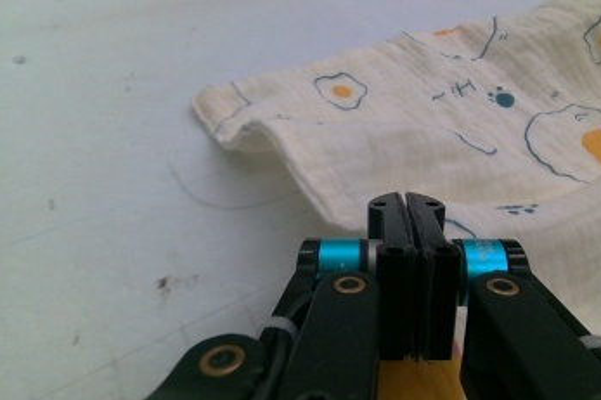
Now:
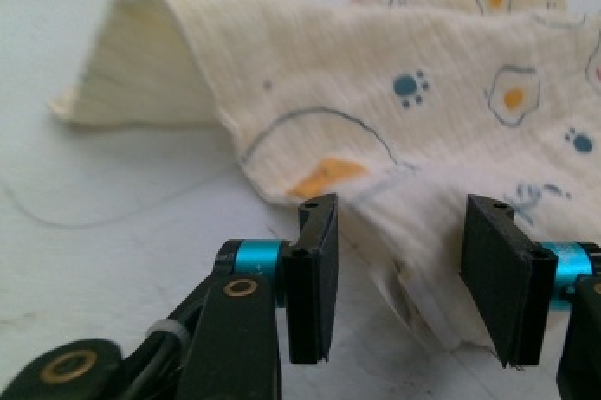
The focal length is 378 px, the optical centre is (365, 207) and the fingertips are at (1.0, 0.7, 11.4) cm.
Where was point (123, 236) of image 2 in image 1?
[263, 219]
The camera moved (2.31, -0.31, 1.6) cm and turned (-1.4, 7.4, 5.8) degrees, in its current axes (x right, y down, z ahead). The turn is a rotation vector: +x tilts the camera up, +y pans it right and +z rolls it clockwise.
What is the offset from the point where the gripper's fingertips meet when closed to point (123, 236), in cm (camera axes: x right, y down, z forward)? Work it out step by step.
Same point in image 1: (263, 219)
Lens distortion: small
Corrected for the turn = (263, 219) rotated by (1.4, -7.4, -5.8) degrees = (210, 223)
Disparity in x = 210 - 123 = 87 px
Pixels from centre = 210 - 365 = -155 px
Depth = (focal length * move right - pixels from centre * move ahead) / disparity = (378 * 2.31 - (-155) * 1.6) / 87 = (873.18 - (-248)) / 87 = 1121.18 / 87 = 12.9 cm
Right of the camera = (x - centre x) * depth / focal length = (123 - 365) * 12.9 / 378 = -8.3 cm
Down from the camera = (y - centre y) * depth / focal length = (236 - 207) * 12.9 / 378 = 1.0 cm
From the fingertips = (right, down, depth) - fingertips = (-8.3, 1.0, 12.9) - (1.0, 0.7, 11.4) = (-9.3, 0.3, 1.5) cm
Between the fingers? no
